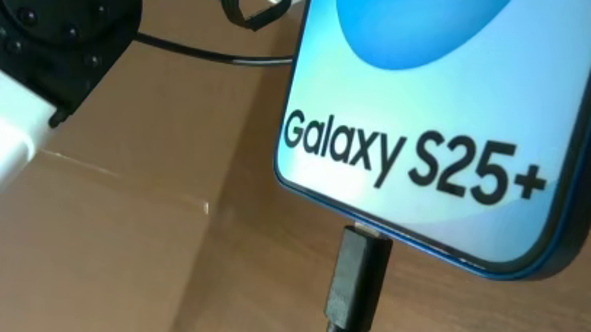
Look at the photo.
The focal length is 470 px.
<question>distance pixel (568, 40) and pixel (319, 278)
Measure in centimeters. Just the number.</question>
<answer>51.2</answer>
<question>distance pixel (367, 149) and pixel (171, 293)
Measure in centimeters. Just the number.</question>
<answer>86.9</answer>
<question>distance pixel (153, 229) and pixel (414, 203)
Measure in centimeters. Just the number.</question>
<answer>84.3</answer>
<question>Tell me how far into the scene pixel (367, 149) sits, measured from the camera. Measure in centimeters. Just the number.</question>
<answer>8.7</answer>
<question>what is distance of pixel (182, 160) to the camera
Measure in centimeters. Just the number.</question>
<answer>87.5</answer>
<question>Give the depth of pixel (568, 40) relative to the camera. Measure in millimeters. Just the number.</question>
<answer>61</answer>
